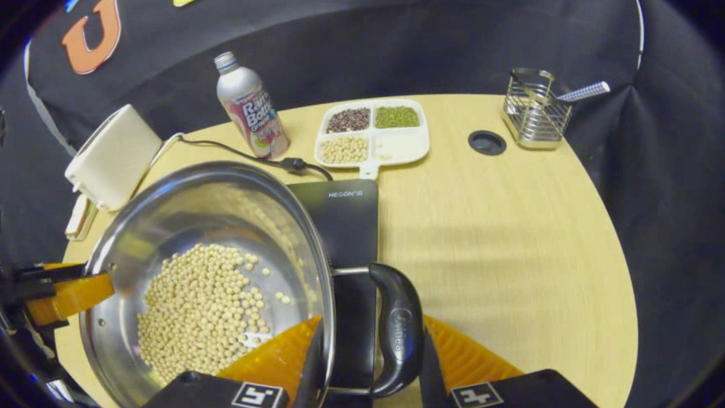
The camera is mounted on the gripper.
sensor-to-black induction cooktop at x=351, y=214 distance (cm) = 25.1
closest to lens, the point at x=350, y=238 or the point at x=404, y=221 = point at x=350, y=238
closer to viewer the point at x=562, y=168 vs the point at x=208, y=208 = point at x=208, y=208
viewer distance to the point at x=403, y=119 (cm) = 38.8
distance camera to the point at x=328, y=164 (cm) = 34.9
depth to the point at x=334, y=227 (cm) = 24.4
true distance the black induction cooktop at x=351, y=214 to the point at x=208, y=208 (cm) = 13.4
